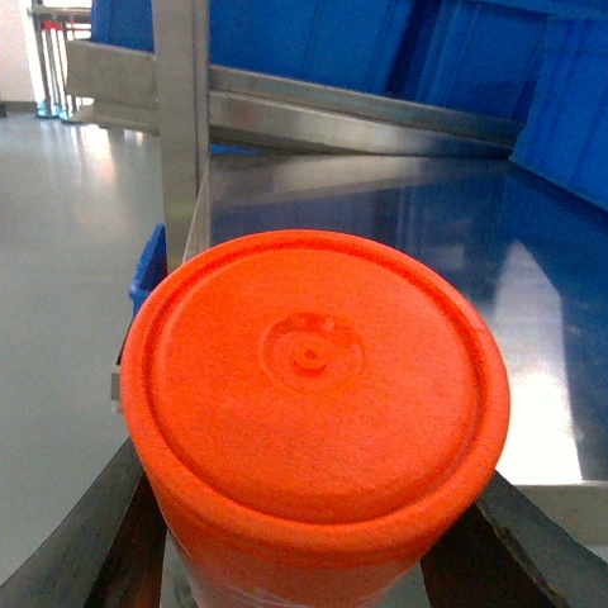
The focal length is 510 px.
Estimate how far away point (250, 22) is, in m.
0.73
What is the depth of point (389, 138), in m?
0.67
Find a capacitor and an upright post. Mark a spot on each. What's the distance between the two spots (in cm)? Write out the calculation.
Capacitor: pixel (316, 381), depth ≈ 6.5 cm
Upright post: pixel (184, 114), depth ≈ 65.5 cm
Difference in the image plane ≈ 28.0 cm
Depth difference = 65.5 - 6.5 = 59.0 cm
Distance = sqrt(difference in the image plane^2 + depth difference^2) = sqrt(28.0^2 + 59.0^2) = 65.3 cm
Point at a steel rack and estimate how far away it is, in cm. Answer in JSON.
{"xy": [335, 107], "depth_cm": 69.0}
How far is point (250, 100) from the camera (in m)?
0.66
